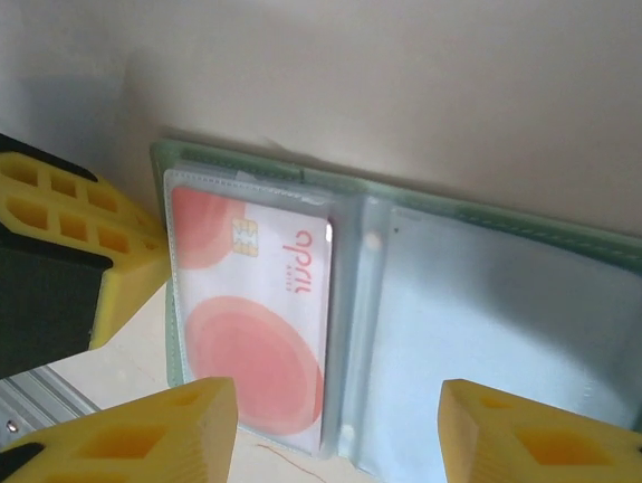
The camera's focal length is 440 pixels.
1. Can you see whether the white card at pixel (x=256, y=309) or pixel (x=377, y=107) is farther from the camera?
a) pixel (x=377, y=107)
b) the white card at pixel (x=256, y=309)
b
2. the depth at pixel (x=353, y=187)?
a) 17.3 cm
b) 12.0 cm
b
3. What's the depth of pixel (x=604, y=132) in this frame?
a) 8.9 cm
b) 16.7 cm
a
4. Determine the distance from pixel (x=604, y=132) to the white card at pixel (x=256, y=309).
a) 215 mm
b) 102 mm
b
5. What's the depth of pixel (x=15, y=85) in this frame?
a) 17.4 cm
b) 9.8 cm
a
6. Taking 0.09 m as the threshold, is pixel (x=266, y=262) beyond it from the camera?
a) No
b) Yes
b
